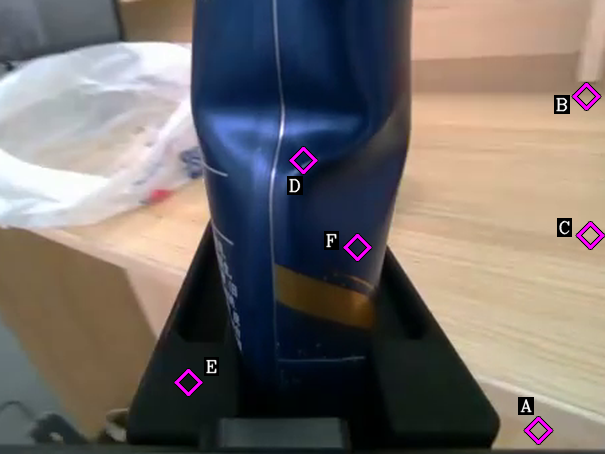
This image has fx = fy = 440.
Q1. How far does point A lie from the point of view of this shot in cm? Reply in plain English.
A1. Point A sits about 21.5 cm away.

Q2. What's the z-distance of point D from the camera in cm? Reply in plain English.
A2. It's about 5.8 cm away.

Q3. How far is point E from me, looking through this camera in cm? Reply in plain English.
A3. I'd say 7.0 cm.

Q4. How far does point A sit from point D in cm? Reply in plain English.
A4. Estimated: 21.6 cm.

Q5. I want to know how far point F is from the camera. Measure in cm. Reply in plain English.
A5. I'd estimate 6.8 cm.

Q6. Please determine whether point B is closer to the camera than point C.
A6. no

